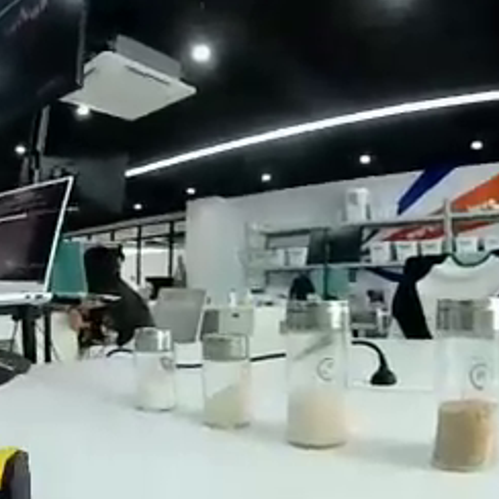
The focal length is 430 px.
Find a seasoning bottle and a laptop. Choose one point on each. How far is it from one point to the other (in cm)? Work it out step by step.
Seasoning bottle: at (313, 326), depth ≈ 33.1 cm
Laptop: at (11, 270), depth ≈ 78.1 cm
Gap across the image ≈ 57.5 cm
Depth gap = 78.1 − 33.1 = 45.0 cm
Total distance = √(gap across the image² + depth gap²) = √(57.5² + 45.0²) = 73.0 cm
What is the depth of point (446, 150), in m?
5.18
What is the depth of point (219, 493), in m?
0.24
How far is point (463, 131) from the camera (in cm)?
471.7
